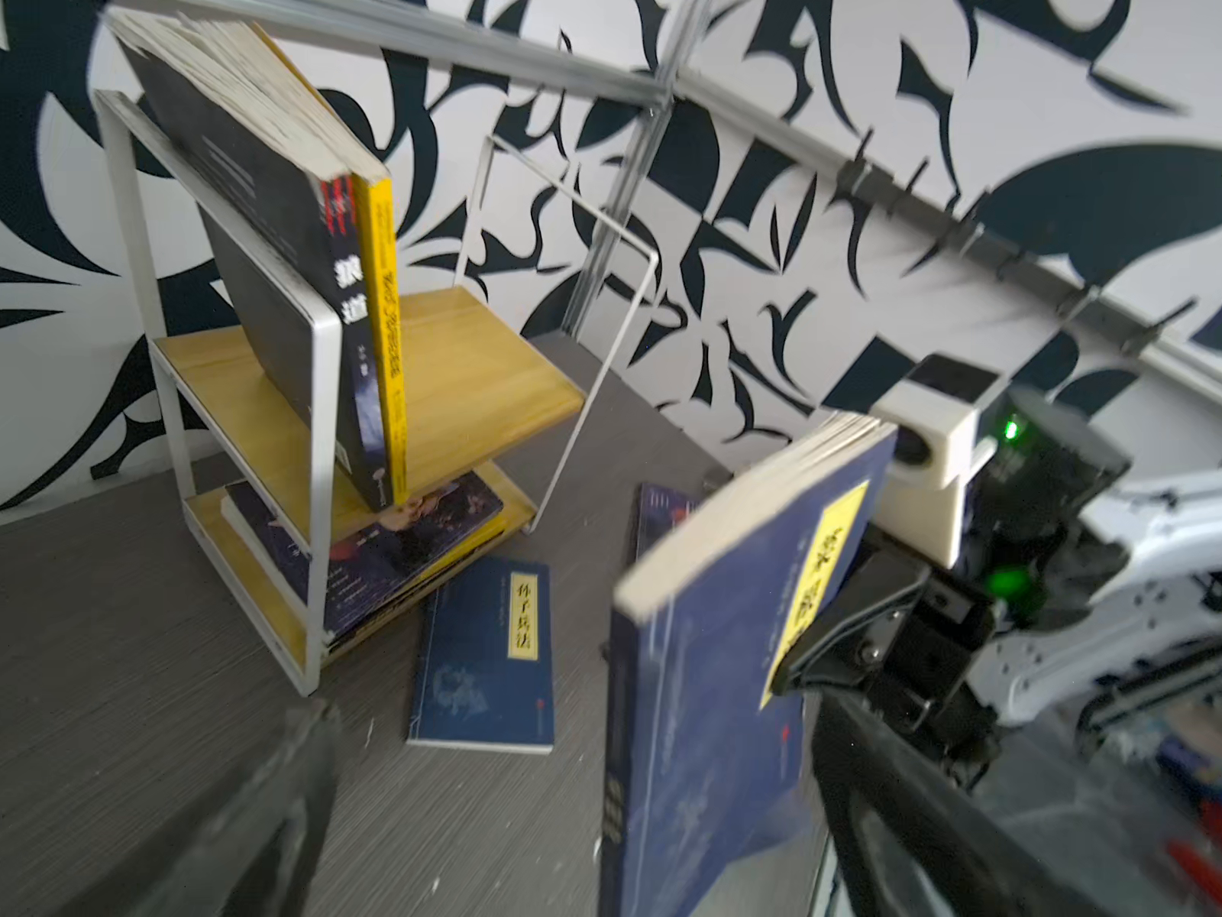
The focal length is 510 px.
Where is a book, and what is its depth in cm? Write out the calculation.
Location: (486, 676)
Endpoints: (480, 748), (494, 557)
Apparent span = √((494 − 480)² + (748 − 557)²) = 192 px
Actual span ≈ 18.5 cm
Distance from the camera = focal length × actual span / apparent span = 510 × 18.5 / 192 = 49.1 cm
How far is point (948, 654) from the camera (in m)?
0.227
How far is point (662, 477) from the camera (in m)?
0.820
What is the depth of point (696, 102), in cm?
79.6
